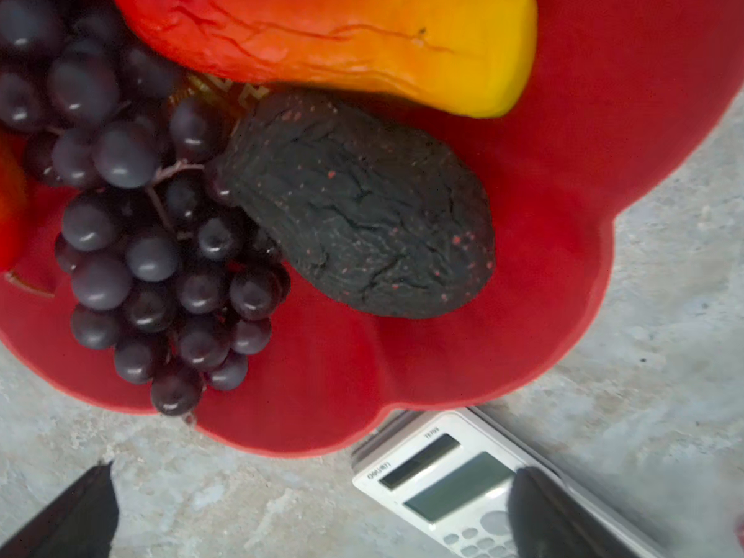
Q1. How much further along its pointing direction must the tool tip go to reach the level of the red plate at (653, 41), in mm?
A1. about 48 mm

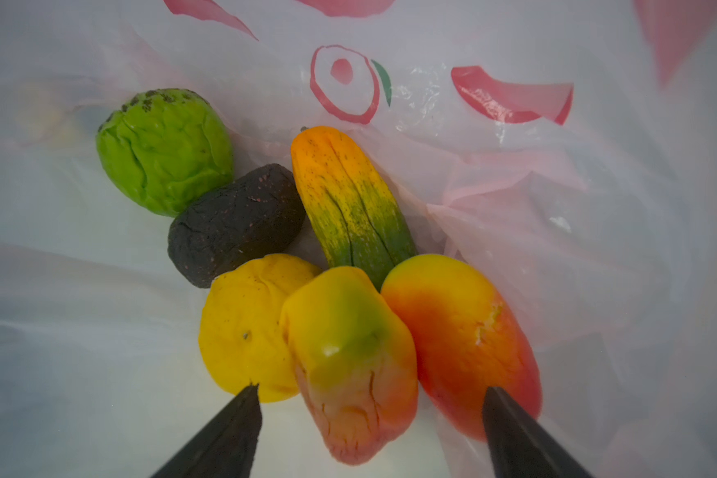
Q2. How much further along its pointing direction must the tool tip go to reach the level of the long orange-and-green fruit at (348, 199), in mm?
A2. about 77 mm

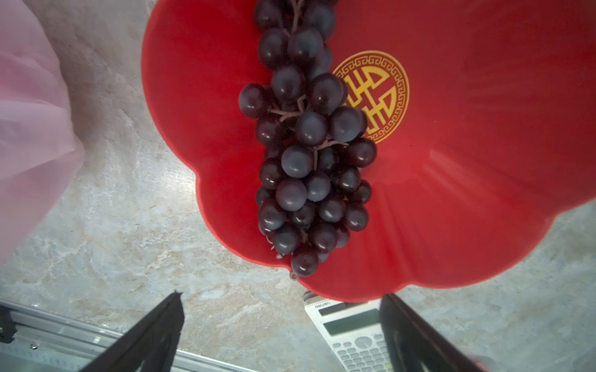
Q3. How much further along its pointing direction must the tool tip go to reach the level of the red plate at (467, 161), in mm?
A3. about 76 mm

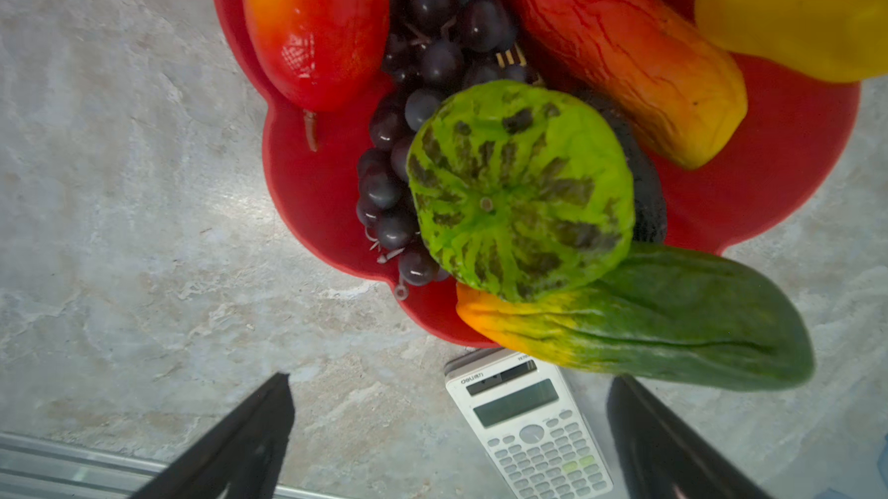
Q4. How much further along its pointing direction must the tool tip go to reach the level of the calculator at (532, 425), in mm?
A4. about 91 mm

